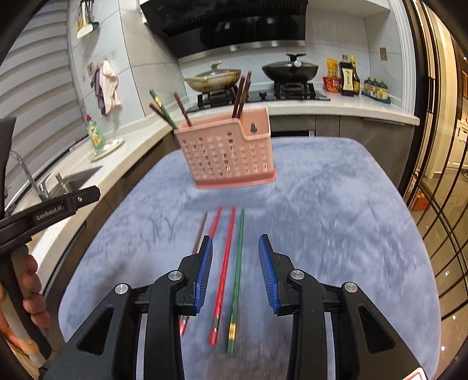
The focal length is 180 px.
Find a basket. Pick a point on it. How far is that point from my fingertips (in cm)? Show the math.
Where the fingertips would meet: pixel (236, 246), depth ≈ 12.9 cm
Basket: pixel (226, 152), depth ≈ 34.1 cm
Forward = object depth − fingertip depth = 34.1 − 12.9 = 21.2 cm
Right of the fingertips ≈ -1.7 cm
Down from the fingertips ≈ -12.1 cm
Straight-line distance = √(forward² + right² + down²) = √(21.2² + (-1.7)² + (-12.1)²) = 24.5 cm
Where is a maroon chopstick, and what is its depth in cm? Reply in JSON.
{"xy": [242, 78], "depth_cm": 24.5}
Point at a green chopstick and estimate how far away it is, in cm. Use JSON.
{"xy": [231, 339], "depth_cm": 16.0}
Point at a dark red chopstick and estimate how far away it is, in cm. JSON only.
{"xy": [213, 335], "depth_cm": 16.5}
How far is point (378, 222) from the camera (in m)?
0.234
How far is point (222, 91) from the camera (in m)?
0.936
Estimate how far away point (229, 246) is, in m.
0.270
